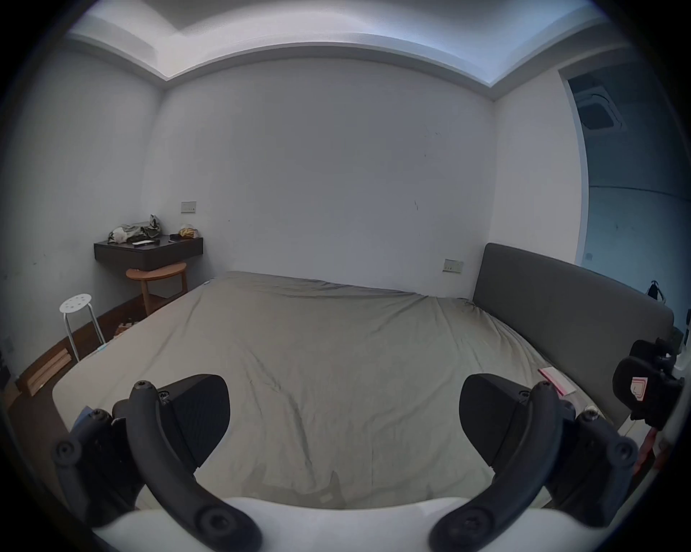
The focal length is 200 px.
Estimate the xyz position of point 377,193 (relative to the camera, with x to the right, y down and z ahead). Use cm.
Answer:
(21.5, -57.4, 131.4)

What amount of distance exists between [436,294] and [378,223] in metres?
0.715

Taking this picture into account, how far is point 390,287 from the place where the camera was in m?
1.485

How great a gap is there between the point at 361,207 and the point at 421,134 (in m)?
0.732

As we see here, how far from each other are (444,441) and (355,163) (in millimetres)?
1501

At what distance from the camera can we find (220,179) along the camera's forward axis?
1.271 metres

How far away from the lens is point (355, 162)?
49.64 inches

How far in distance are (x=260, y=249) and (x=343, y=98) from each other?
4.267 feet

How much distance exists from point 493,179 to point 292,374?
1866 millimetres

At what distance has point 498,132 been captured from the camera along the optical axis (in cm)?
111.0

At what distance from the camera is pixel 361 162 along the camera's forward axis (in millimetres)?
1261

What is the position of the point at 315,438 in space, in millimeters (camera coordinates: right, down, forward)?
(-70, 372, 373)

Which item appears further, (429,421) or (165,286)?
(165,286)

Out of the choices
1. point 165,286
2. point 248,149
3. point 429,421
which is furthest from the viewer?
point 248,149

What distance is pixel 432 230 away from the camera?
1.373 meters

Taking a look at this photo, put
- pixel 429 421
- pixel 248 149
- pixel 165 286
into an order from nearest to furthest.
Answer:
1. pixel 429 421
2. pixel 165 286
3. pixel 248 149

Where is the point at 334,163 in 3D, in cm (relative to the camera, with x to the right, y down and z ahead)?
(-7.7, -77.9, 126.2)

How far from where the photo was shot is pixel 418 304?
127.3 cm

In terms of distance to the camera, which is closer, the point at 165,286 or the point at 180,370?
the point at 180,370

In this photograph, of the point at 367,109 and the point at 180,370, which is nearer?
the point at 180,370

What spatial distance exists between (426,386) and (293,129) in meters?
1.671

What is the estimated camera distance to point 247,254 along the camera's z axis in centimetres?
142.3

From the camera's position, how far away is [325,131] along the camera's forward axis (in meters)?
1.199
